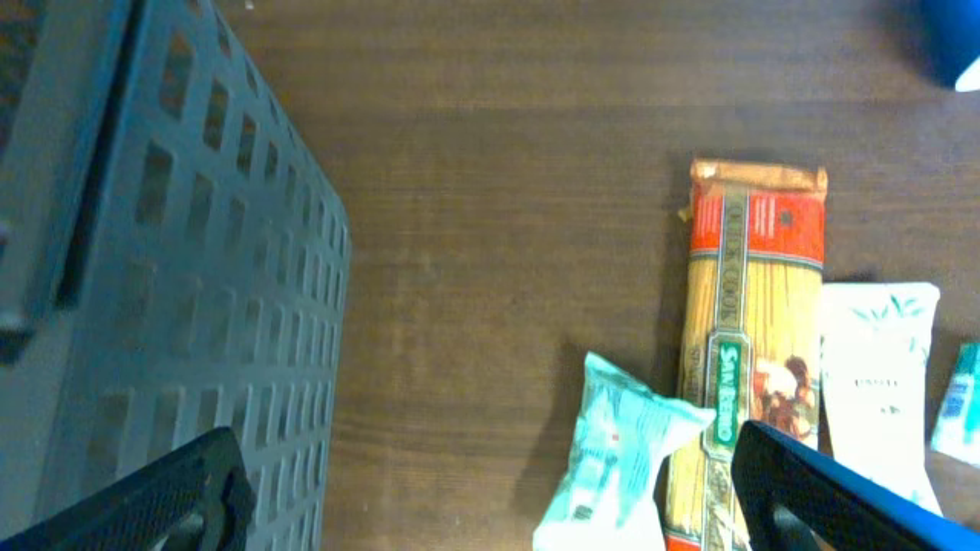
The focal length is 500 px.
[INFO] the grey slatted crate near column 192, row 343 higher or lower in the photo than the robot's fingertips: higher
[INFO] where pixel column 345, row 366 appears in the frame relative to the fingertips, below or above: above
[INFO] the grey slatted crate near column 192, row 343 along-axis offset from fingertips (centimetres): 7
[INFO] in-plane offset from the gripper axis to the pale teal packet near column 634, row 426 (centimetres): right 9; down 15
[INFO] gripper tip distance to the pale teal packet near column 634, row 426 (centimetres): 24
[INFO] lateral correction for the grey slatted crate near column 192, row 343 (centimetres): left 10
